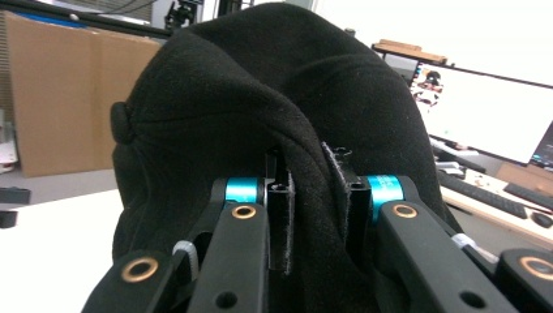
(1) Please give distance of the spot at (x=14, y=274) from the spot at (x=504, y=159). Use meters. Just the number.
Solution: 1.8
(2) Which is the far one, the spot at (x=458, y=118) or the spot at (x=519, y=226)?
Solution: spot at (x=458, y=118)
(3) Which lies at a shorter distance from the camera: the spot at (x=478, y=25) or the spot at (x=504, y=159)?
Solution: spot at (x=504, y=159)
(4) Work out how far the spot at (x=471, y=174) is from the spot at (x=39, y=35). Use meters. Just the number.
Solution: 2.4
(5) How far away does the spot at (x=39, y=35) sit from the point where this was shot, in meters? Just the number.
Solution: 1.4
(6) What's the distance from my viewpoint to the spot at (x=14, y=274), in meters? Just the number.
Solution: 0.5
